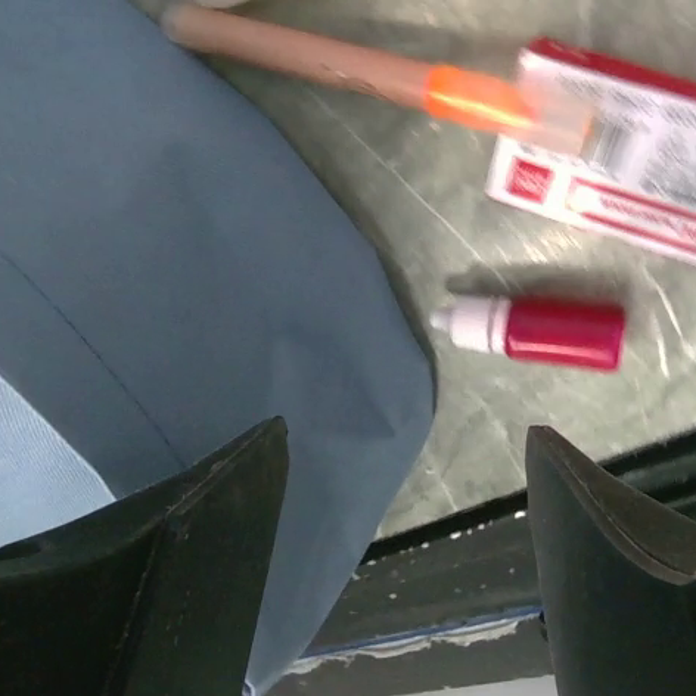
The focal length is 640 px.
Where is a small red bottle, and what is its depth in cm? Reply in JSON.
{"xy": [544, 329], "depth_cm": 18.9}
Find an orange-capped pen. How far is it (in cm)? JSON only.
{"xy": [382, 75], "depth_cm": 15.4}
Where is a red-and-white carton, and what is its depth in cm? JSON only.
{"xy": [655, 155], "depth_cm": 15.1}
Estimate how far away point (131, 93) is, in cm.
15.1
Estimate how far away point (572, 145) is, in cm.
15.1
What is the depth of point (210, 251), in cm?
15.9
